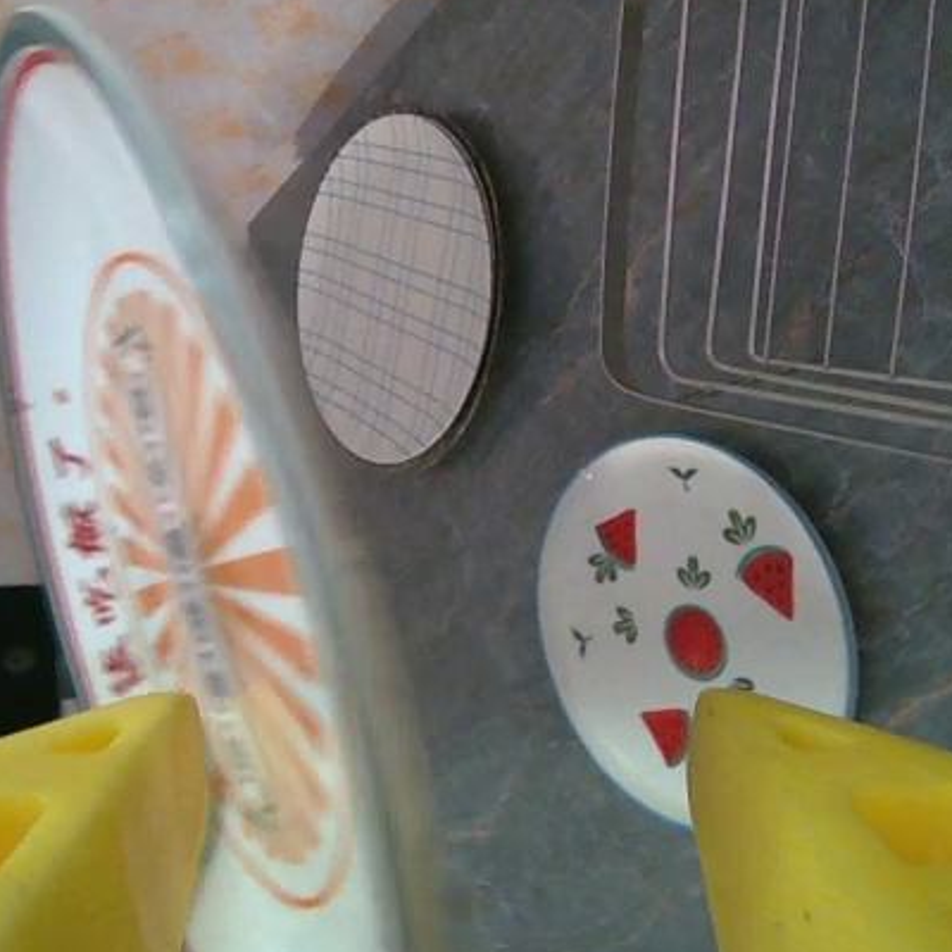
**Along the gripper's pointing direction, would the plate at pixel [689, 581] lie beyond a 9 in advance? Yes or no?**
Yes

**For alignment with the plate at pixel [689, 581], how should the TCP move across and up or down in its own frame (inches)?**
You'd move 5 in to the right and 9 in down.

